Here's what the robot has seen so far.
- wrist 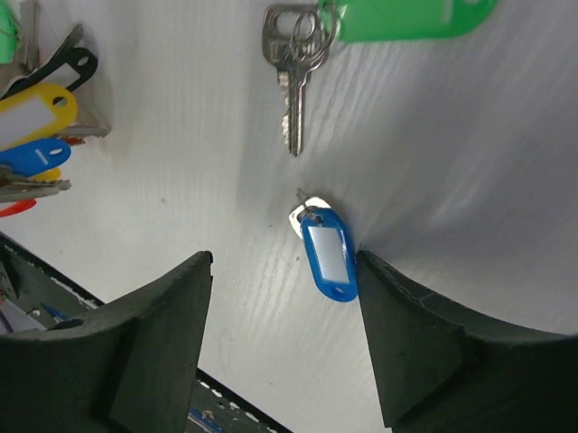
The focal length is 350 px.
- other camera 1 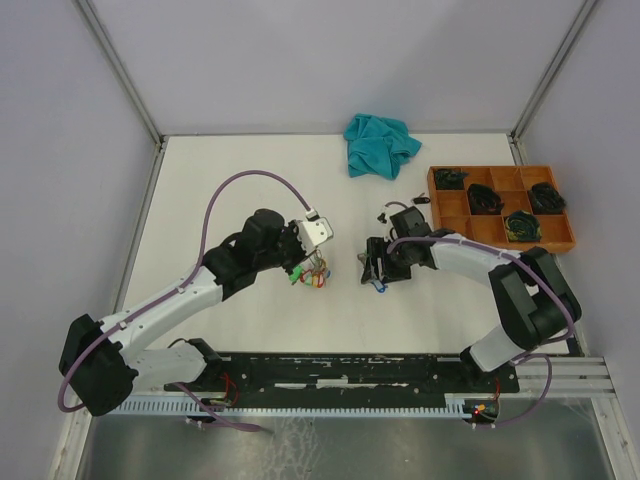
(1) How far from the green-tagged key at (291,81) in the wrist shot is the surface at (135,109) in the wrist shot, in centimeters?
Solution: 8.9
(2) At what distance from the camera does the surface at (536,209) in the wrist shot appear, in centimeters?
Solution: 10.9
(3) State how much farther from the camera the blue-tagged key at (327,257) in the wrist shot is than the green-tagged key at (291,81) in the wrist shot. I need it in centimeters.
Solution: 2.9
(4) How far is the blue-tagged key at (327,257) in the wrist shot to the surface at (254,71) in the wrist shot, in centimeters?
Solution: 8.1
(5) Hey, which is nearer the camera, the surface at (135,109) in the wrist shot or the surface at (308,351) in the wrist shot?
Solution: surface at (135,109) in the wrist shot
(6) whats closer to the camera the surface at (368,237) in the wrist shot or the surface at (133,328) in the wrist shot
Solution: surface at (133,328) in the wrist shot
